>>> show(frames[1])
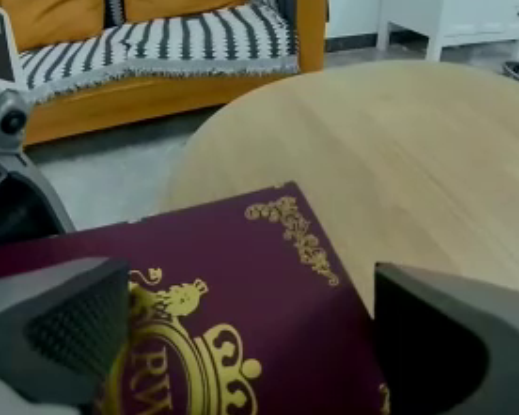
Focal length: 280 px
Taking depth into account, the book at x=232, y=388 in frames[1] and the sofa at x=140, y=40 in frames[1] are 90.4 centimetres apart.
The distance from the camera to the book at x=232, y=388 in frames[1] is 9.2 centimetres.
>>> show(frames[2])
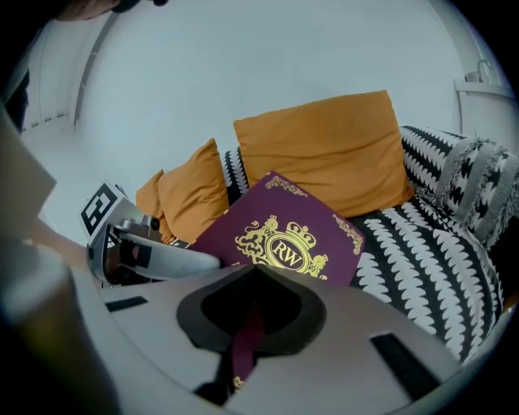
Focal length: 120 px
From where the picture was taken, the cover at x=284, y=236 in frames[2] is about 12.1 centimetres away.
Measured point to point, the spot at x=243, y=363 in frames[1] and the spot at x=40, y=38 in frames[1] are 128.8 centimetres apart.
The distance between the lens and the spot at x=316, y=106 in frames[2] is 26.5 centimetres.
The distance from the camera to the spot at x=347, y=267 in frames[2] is 10.7 centimetres.
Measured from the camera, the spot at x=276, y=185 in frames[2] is 15.1 centimetres away.
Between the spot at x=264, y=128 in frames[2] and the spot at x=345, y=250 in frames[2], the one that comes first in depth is the spot at x=345, y=250 in frames[2].
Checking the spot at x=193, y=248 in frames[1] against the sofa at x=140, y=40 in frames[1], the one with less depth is the spot at x=193, y=248 in frames[1].
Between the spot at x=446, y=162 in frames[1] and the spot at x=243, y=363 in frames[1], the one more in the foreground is the spot at x=243, y=363 in frames[1].
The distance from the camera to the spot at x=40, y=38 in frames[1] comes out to 78.7 centimetres.
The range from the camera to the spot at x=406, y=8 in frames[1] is 116.5 centimetres.
